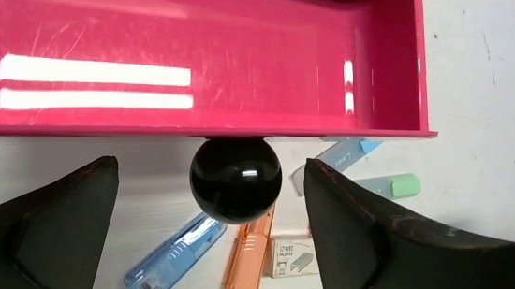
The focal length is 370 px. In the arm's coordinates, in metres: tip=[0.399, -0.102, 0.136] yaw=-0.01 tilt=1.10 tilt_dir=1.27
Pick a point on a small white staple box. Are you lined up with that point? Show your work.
Small white staple box: at (290, 252)
Going straight down, the gripper lands at: (209, 166)
Error right in the picture ~ 0.127 m
Error up in the picture ~ -0.065 m
Picture right, in the arm's axes = (cos(yaw), sin(yaw)) = (cos(-0.01), sin(-0.01)) = (1.000, -0.010)
Picture up, in the arm's axes = (-sin(yaw), cos(yaw)) = (0.010, 1.000)
Move = error right * picture right + error up * picture up = 0.127 * (1.000, -0.010) + (-0.065) * (0.010, 1.000) = (0.126, -0.066) m
New position = tip + move = (0.399, -0.102) + (0.126, -0.066) = (0.525, -0.168) m
Length of the move = sqrt(0.126**2 + (-0.066)**2) = 0.142 m
Lined up (within 0.02 m)? 0.142 >= 0.02, so no
